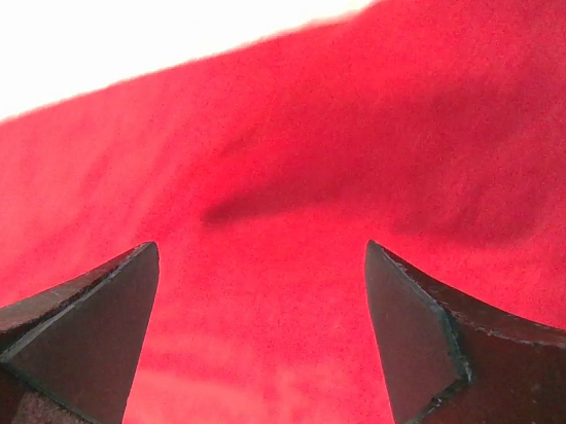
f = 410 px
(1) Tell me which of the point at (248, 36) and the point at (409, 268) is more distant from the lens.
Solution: the point at (248, 36)
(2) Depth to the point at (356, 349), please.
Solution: 8.2 inches
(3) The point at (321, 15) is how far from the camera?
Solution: 5.7 inches
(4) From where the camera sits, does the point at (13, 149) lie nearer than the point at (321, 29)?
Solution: no
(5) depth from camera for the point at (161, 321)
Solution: 8.7 inches
